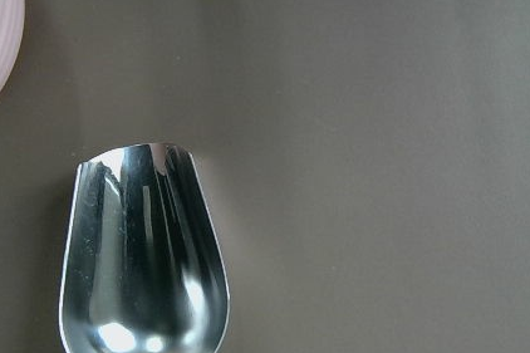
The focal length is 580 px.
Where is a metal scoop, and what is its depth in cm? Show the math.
Pixel: (143, 307)
Edge pixels: (59, 319), (222, 337)
Apparent size = sqrt((222 - 59)^2 + (337 - 319)^2) = 164 px
Physical size ≈ 9.5 cm
Depth = focal length * physical size / apparent size = 580 * 9.5 / 164 = 33.6 cm
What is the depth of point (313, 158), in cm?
35.2
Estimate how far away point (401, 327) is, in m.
0.347
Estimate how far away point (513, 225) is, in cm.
34.1
